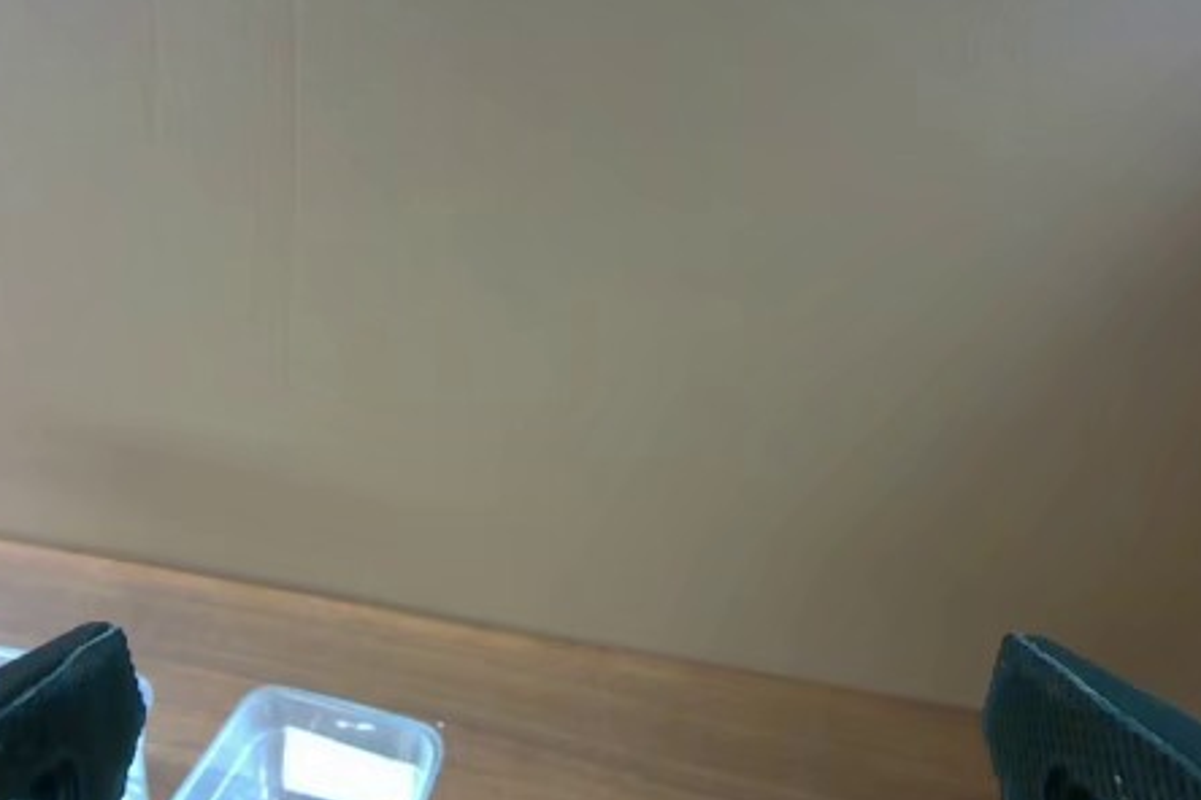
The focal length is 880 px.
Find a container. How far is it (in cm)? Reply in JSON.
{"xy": [315, 771], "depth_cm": 56.9}
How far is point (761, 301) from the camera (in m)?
0.579
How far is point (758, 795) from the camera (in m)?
0.631
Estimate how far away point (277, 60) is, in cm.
55.1
